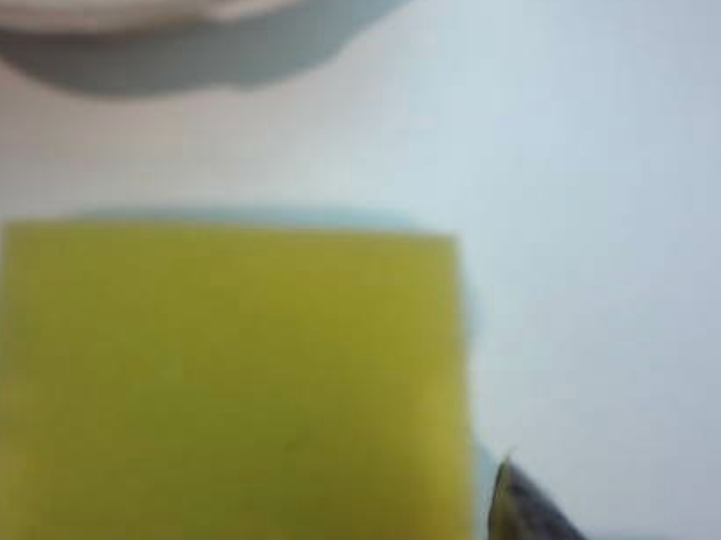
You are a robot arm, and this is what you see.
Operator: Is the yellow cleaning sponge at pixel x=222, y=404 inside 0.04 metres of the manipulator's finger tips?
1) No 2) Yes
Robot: 2
